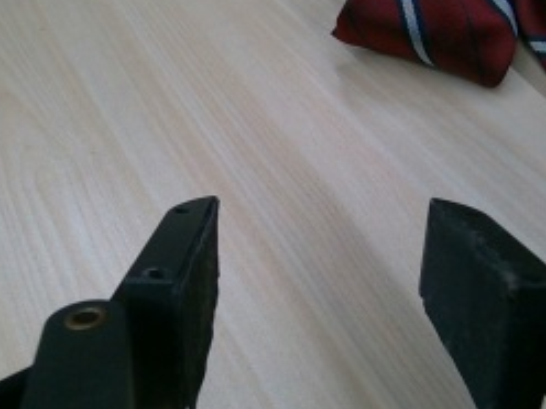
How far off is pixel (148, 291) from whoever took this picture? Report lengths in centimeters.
7.1 centimeters, roughly.
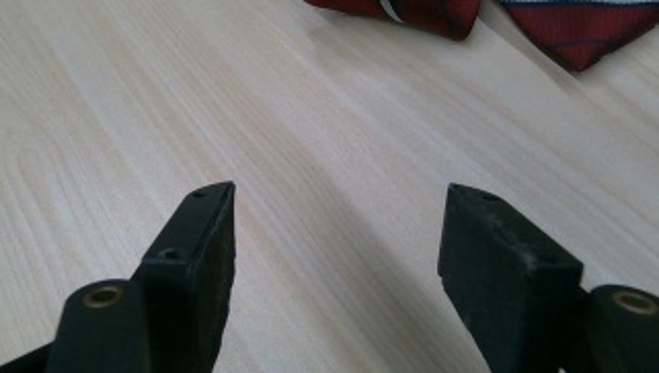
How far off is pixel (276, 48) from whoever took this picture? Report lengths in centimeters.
18.4 centimeters, roughly.
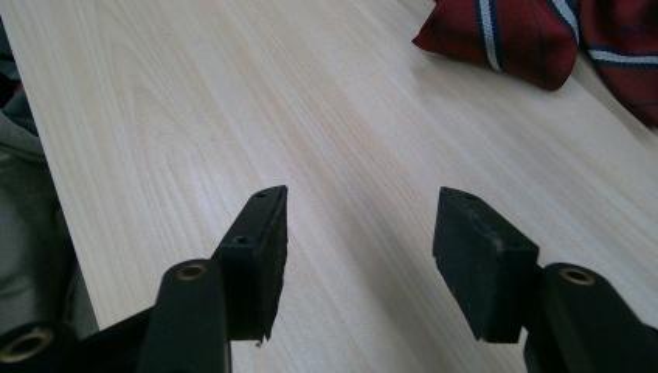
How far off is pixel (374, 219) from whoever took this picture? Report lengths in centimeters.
15.0 centimeters, roughly.
